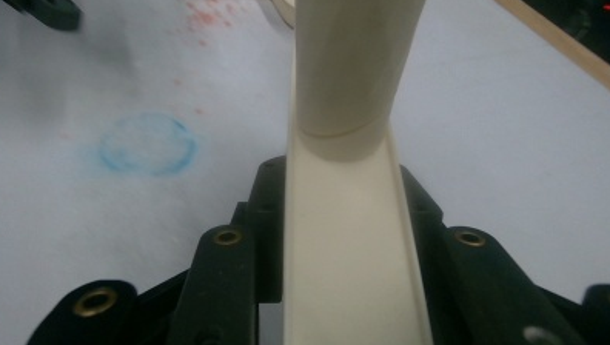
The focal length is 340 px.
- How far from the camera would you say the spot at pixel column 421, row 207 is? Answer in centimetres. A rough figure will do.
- The camera is 9 centimetres from the spot at pixel column 421, row 207.
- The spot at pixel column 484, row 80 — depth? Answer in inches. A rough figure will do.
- Approximately 11 inches.
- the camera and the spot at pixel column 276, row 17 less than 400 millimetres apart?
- Yes
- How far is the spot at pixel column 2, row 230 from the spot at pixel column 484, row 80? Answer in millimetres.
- They're about 329 millimetres apart.
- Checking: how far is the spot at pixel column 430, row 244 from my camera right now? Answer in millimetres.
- I'd say 78 millimetres.
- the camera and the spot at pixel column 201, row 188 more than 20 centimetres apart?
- No
